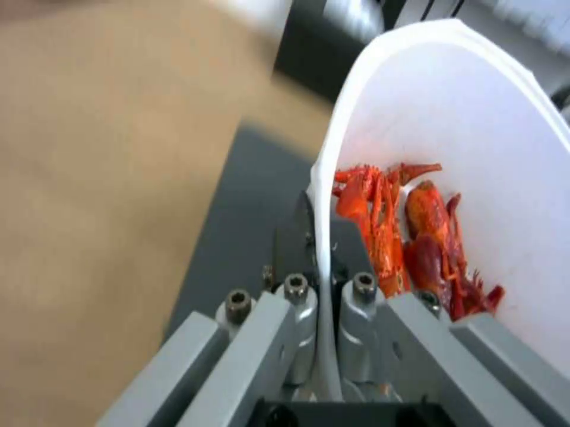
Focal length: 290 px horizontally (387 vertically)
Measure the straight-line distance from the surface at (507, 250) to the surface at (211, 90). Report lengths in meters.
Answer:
0.391 m
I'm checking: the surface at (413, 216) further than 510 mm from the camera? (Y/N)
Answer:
N
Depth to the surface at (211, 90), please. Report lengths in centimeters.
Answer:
43.8 cm
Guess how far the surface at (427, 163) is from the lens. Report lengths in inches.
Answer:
8.7 in
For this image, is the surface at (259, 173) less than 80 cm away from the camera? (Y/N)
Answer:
Y
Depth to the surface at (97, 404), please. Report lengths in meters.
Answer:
0.200 m
